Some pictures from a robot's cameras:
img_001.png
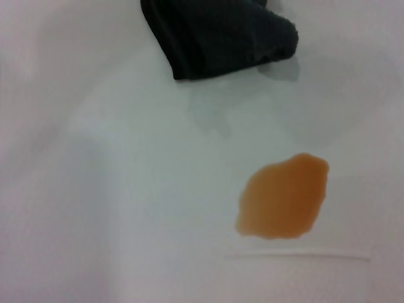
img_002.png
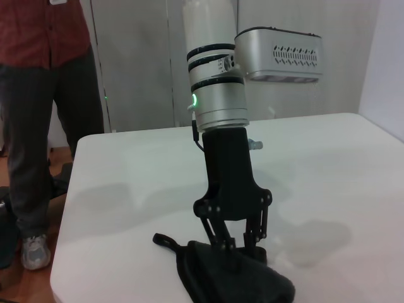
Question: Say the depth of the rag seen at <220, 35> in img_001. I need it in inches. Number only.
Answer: 10.6

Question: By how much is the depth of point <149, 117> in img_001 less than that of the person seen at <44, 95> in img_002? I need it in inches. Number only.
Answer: 34.2

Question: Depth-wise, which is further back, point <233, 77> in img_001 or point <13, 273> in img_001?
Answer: point <233, 77> in img_001

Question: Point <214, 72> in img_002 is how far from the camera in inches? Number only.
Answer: 13.9

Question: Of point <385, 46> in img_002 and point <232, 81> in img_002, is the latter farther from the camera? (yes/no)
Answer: no

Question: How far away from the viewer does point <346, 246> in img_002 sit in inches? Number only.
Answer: 17.8

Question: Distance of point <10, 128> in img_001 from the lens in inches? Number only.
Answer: 10.0

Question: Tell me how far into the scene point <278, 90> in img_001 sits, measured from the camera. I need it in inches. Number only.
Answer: 10.8

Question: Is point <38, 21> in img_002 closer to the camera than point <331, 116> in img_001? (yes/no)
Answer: no

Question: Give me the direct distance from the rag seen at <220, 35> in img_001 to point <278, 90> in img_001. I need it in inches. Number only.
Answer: 2.2

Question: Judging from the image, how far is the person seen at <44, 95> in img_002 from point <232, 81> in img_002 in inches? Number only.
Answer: 36.5

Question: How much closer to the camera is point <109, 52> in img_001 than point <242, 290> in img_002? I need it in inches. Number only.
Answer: 3.3

